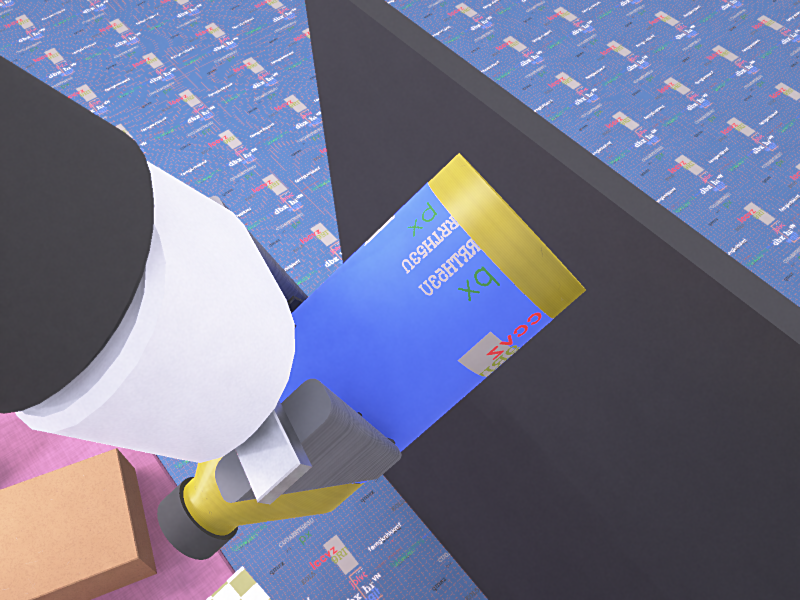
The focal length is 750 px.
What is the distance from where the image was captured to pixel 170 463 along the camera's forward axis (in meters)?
1.483

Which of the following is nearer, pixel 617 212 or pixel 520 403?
pixel 617 212

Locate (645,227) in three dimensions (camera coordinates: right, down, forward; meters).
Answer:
(0.144, -0.043, 0.440)

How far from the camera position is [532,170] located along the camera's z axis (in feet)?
1.635

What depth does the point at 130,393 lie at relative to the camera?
6.50 inches

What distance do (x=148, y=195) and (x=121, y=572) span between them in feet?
1.537

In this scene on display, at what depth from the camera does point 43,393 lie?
16.2 centimetres

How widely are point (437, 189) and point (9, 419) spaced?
1.825 ft

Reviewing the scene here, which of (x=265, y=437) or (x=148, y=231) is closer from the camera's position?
(x=148, y=231)

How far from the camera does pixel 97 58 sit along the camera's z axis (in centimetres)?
217.4

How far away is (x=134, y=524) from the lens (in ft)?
1.845

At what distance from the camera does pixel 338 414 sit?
0.204 metres

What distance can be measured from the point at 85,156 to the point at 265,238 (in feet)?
5.454

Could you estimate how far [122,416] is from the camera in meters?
0.169

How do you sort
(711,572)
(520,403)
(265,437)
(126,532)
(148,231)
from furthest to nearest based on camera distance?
(520,403) > (711,572) > (126,532) > (265,437) > (148,231)

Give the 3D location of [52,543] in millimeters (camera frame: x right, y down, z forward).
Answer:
(-255, 178, 549)

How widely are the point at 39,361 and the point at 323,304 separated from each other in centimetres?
11.7
